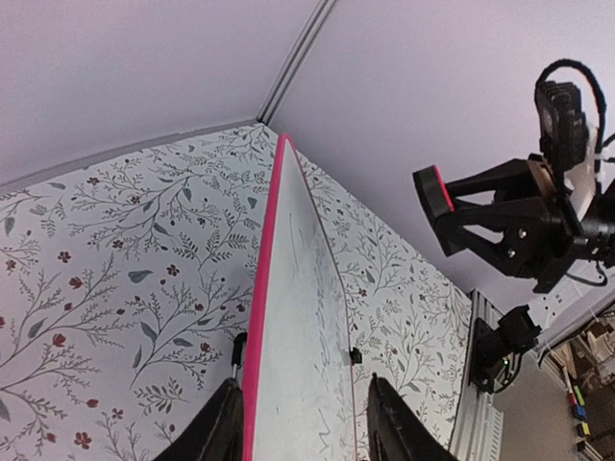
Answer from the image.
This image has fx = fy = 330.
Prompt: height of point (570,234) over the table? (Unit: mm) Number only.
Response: 327

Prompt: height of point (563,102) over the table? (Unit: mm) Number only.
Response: 382

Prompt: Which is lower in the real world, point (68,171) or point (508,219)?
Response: point (68,171)

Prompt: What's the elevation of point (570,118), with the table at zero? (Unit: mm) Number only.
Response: 378

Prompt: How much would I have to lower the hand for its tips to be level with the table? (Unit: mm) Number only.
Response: 256

